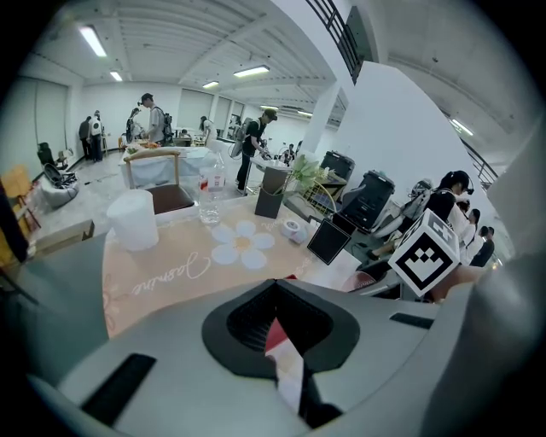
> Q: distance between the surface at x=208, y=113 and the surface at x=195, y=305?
5.85 metres
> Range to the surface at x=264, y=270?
0.29 metres
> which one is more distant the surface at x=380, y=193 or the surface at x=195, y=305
the surface at x=380, y=193
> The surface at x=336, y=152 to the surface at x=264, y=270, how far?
2.55 metres
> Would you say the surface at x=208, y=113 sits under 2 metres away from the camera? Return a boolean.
false
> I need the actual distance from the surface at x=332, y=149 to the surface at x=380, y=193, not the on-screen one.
1.50 metres
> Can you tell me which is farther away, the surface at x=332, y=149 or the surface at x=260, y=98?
the surface at x=260, y=98
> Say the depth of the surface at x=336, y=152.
2.11 metres
